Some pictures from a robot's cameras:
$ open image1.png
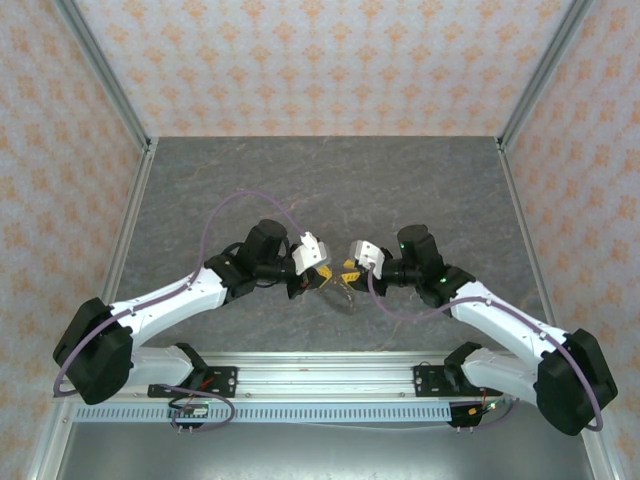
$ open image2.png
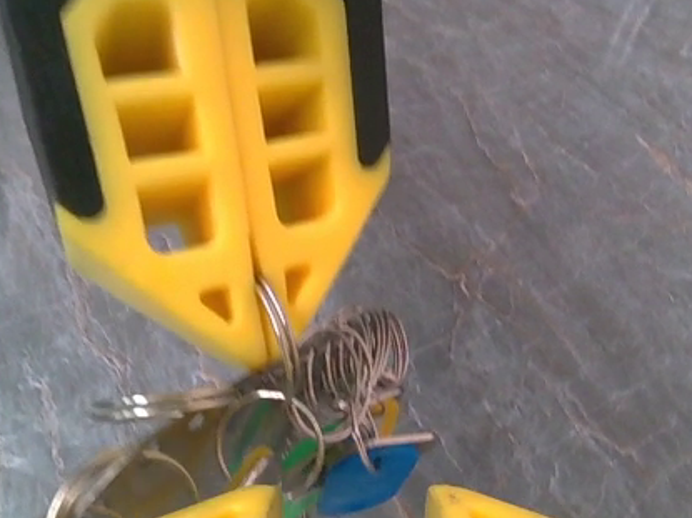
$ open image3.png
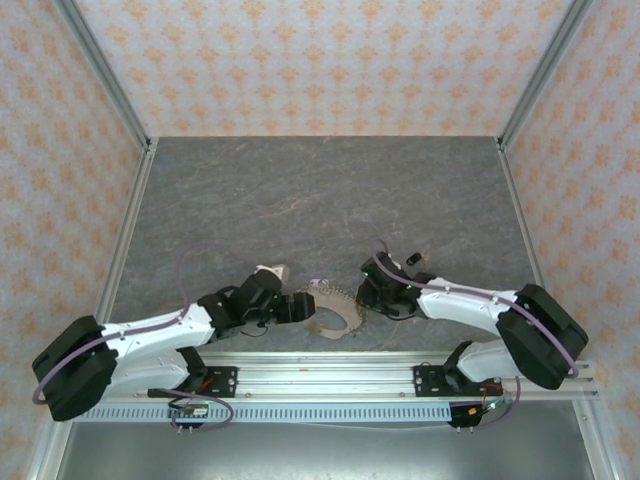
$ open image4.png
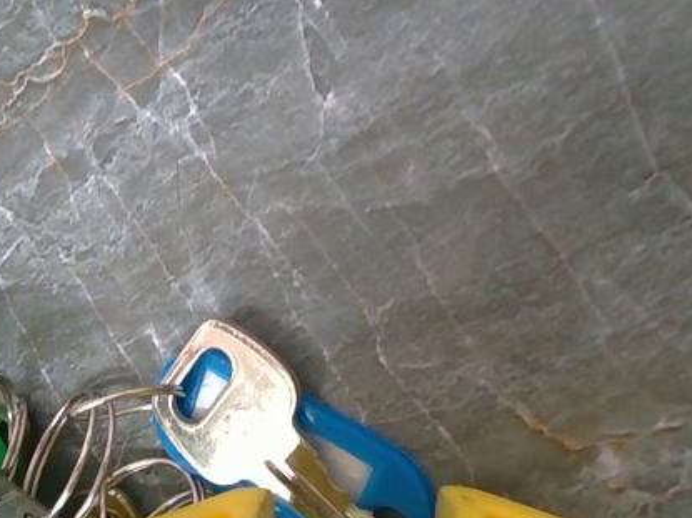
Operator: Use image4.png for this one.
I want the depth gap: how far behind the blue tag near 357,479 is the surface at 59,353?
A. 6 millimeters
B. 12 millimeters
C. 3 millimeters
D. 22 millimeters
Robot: D. 22 millimeters
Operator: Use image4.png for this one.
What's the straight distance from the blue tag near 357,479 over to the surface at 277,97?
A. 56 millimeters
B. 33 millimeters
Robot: A. 56 millimeters
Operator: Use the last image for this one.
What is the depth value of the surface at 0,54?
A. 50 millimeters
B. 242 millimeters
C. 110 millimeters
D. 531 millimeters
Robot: C. 110 millimeters
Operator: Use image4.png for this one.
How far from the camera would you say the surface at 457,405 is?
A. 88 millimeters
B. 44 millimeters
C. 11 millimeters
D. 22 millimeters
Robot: A. 88 millimeters
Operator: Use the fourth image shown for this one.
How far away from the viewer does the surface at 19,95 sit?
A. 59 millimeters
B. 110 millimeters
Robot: B. 110 millimeters
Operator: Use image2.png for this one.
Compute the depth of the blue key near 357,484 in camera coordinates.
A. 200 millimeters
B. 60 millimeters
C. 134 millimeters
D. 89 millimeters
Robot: C. 134 millimeters
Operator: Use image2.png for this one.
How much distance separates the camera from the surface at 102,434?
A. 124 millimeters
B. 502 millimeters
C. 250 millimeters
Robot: C. 250 millimeters
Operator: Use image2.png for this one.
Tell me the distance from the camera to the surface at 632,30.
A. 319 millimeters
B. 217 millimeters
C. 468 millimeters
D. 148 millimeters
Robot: C. 468 millimeters
